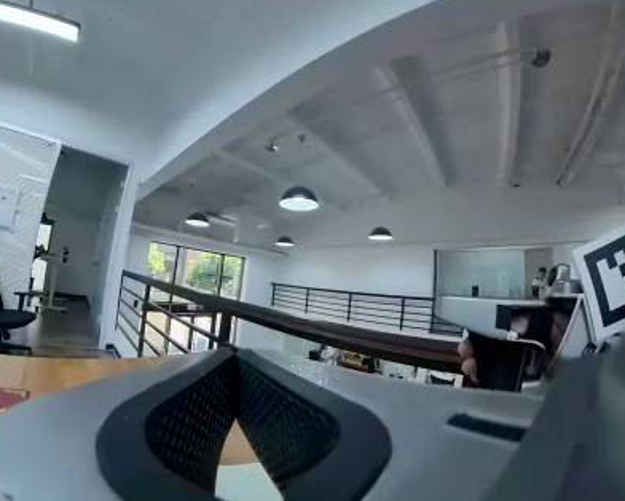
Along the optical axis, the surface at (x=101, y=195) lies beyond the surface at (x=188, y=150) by 2.02 metres.
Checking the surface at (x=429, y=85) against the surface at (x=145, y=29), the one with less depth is the surface at (x=145, y=29).
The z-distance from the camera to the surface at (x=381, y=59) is 0.96 metres.
